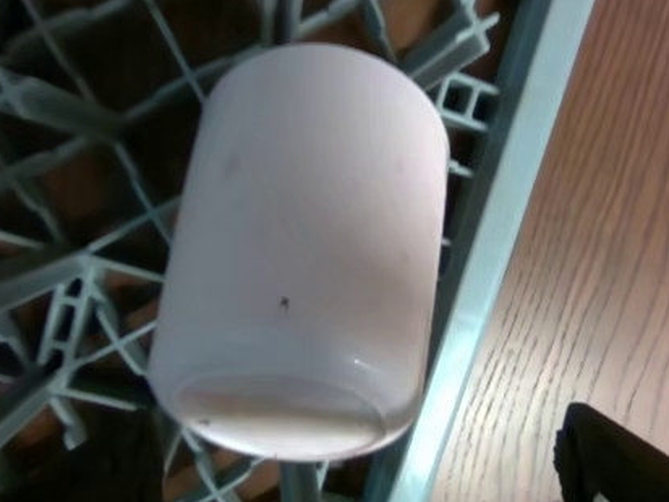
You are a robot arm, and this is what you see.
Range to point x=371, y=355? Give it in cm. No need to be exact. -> 10 cm from the camera.
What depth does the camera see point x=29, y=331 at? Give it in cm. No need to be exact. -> Looks like 21 cm.
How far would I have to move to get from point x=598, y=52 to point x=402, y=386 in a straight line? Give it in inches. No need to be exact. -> 8 in or so.
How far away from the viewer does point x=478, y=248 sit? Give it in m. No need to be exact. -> I'd say 0.21 m.
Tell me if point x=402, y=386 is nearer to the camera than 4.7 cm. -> No.
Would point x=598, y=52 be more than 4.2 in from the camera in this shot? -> Yes.
